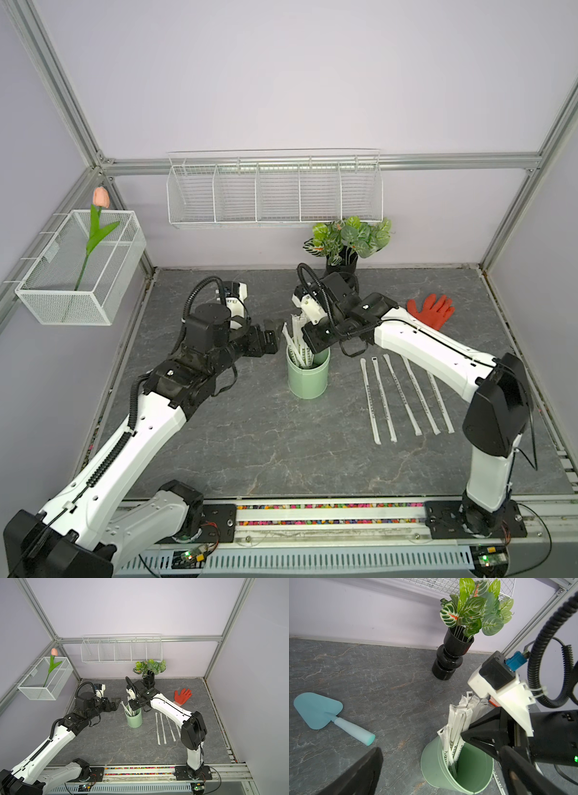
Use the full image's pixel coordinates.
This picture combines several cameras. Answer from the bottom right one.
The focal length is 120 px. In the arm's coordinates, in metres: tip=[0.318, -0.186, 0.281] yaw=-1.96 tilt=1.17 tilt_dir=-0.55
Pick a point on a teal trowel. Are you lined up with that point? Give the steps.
Teal trowel: at (319, 711)
Where the gripper would land if lowered straight down: (400, 777)
Error right in the image ~ -0.216 m
Error up in the image ~ 0.120 m
Image right, in the arm's axes = (cos(yaw), sin(yaw)) = (cos(-1.96), sin(-1.96)) = (-0.379, -0.925)
Image up, in the arm's axes = (-sin(yaw), cos(yaw)) = (0.925, -0.379)
Move = error right * image right + error up * image up = -0.216 * (-0.379, -0.925) + 0.120 * (0.925, -0.379) = (0.193, 0.154) m
New position = tip + move = (0.318, -0.186) + (0.193, 0.154) = (0.511, -0.032) m
Length of the move = sqrt(0.193**2 + 0.154**2) = 0.247 m
Lined up (within 0.02 m)? 0.247 >= 0.02, so no
